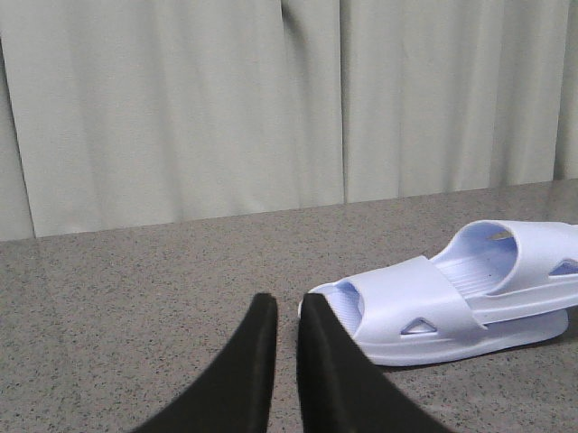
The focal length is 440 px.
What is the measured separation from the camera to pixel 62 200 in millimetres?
574

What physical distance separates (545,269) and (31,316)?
45.0 cm

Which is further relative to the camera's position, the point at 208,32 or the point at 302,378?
the point at 208,32

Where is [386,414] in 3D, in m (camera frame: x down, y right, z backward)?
(0.032, 0.014, -0.066)

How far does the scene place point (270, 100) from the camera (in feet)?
1.988

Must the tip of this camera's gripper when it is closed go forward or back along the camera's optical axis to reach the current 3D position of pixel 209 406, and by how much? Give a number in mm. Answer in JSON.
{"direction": "back", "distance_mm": 51}

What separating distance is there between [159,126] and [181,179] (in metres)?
0.078

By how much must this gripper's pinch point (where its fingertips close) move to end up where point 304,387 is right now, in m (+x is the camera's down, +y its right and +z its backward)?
(0.008, 0.004, 0.019)

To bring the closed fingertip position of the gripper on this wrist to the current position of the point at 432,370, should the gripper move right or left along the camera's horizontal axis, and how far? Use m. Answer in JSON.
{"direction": "right", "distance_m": 0.112}

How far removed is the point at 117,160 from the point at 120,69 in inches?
4.44

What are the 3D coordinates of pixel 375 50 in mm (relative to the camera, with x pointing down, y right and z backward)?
(-204, 118, -615)

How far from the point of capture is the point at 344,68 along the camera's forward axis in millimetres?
621

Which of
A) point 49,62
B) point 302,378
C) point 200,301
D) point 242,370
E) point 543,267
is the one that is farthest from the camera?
point 49,62

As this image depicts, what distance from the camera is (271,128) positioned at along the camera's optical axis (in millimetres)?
620

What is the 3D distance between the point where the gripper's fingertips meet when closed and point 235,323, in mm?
311

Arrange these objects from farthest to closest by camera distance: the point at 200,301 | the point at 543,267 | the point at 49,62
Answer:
the point at 49,62 > the point at 200,301 > the point at 543,267

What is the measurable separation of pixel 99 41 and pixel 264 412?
559 mm

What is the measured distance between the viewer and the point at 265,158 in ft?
2.078

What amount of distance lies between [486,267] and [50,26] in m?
0.530

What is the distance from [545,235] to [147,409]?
328 millimetres

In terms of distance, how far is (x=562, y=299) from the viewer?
13.29 inches

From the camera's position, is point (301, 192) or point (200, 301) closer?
point (200, 301)

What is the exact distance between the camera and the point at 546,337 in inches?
14.73

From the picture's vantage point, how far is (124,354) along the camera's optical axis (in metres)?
0.374

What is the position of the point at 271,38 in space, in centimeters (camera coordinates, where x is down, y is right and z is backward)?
(-20.8, -2.3, -57.8)

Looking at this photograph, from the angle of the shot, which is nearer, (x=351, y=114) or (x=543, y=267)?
(x=543, y=267)

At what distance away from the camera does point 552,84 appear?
0.719 metres
